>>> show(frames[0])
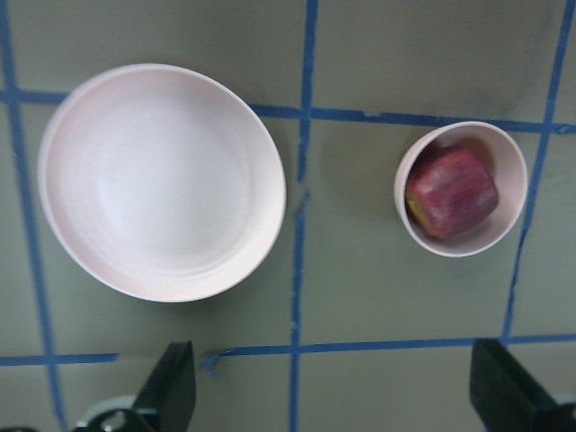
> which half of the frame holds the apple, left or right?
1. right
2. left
1. right
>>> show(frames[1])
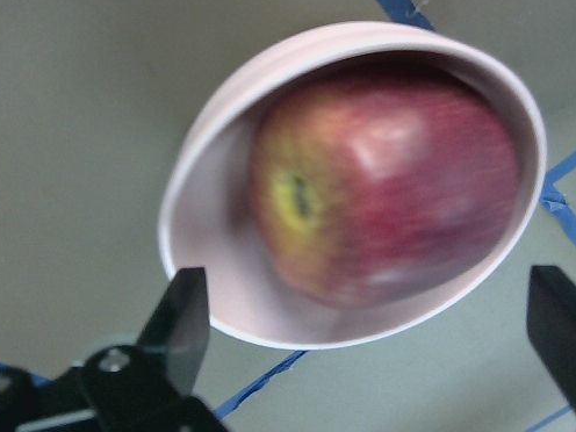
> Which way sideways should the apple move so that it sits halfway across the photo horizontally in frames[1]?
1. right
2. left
2. left
